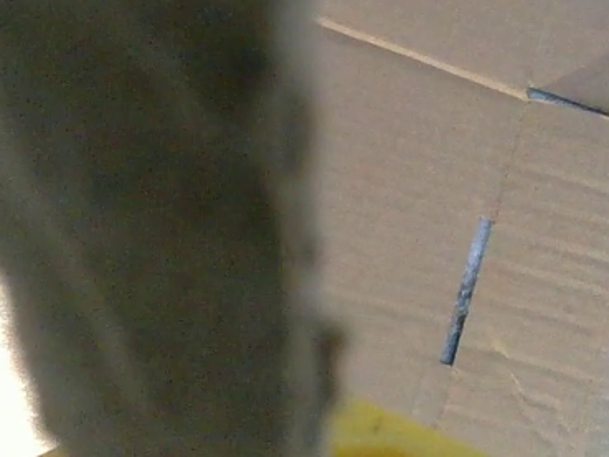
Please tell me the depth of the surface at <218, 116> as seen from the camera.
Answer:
20.5 cm
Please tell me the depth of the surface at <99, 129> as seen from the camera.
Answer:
19.1 cm
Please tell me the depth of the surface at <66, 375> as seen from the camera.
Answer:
19.8 cm
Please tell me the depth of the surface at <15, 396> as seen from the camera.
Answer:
20.6 cm
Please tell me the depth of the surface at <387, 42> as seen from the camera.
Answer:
23.4 cm
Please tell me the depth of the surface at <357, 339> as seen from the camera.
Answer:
24.5 cm
